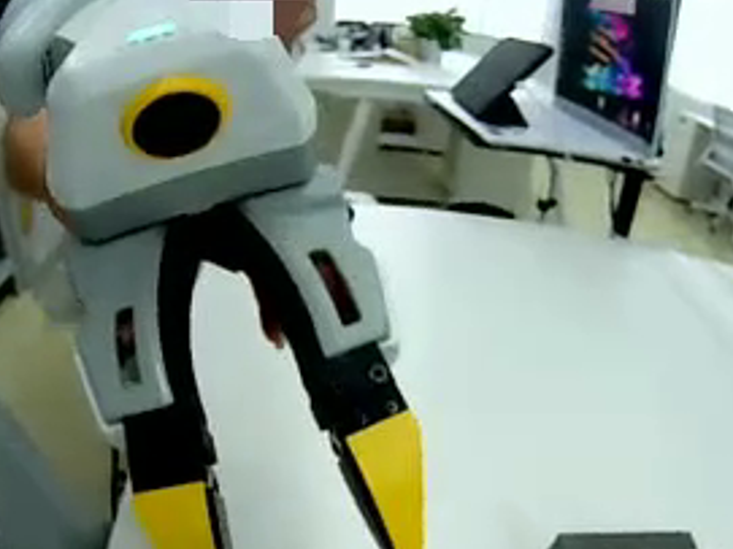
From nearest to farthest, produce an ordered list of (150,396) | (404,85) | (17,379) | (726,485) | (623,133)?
(150,396) < (726,485) < (623,133) < (17,379) < (404,85)

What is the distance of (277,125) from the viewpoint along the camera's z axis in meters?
0.152

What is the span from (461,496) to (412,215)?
0.428 m

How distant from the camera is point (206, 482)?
0.140m

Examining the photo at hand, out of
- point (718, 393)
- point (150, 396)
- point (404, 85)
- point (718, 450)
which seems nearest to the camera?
point (150, 396)

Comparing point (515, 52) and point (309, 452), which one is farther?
point (515, 52)

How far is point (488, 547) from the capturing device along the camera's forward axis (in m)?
0.267

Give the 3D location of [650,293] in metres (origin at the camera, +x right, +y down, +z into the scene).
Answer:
(0.314, 0.003, 0.590)

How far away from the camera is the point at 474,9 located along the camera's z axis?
12.732 feet

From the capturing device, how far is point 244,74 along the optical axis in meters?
0.135

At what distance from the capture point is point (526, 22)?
3925 mm

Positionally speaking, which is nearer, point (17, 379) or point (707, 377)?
point (707, 377)

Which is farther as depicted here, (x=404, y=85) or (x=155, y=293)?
(x=404, y=85)

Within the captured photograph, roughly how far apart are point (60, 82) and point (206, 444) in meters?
0.104

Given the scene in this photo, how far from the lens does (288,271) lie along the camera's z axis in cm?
16.7

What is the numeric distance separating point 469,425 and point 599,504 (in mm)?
96

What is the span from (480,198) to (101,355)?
2947 millimetres

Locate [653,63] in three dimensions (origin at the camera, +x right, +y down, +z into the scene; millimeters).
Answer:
(388, -320, 696)

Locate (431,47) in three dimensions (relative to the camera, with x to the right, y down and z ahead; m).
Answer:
(0.380, -1.347, 3.160)

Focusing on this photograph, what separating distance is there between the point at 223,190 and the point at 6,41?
8.0 centimetres

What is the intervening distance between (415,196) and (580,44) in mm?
2265

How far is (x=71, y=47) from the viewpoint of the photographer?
0.130 meters

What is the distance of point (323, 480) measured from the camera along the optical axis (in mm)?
298
